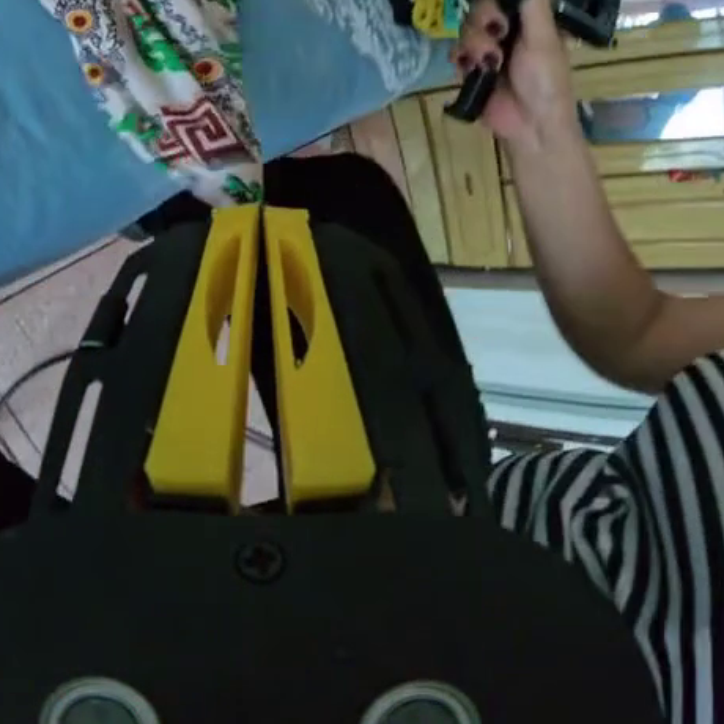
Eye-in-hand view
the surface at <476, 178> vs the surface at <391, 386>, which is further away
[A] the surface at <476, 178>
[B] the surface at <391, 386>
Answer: A
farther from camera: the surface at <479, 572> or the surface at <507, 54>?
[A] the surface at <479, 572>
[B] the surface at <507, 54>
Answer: B
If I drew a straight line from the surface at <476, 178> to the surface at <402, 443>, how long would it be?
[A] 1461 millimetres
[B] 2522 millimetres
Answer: A
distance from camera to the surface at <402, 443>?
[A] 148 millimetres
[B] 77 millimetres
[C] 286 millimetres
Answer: B
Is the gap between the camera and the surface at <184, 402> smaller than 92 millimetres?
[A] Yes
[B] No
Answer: A
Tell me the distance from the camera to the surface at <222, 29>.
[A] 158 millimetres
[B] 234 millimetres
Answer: B
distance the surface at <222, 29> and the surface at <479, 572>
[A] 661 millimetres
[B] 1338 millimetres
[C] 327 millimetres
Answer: C
